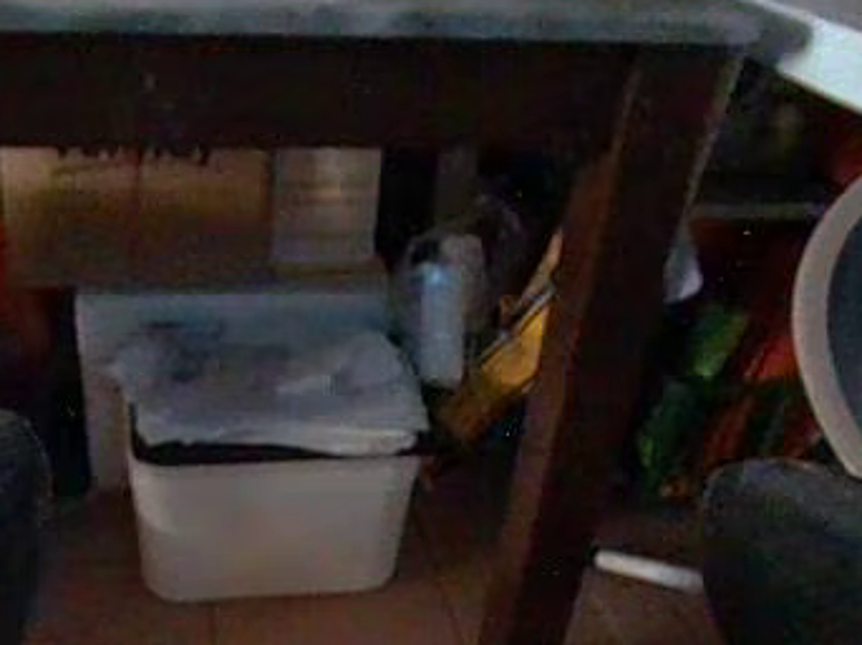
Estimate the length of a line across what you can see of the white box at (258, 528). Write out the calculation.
Real size ≈ 29.0 cm
Endpoints: (138, 526), (403, 531)
Size in pixels = sqrt((403 - 138)^2 + (531 - 526)^2) = 265 px
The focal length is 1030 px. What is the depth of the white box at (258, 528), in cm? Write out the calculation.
Depth = focal length * real size / size in pixels = 1030 * 29.0 / 265 = 112.7 cm
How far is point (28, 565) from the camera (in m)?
0.095
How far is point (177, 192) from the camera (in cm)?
114.7
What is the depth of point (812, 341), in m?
0.187
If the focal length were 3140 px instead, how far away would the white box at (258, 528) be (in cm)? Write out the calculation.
Depth = focal length * real size / size in pixels = 3140 * 29.0 / 265 = 343.6 cm
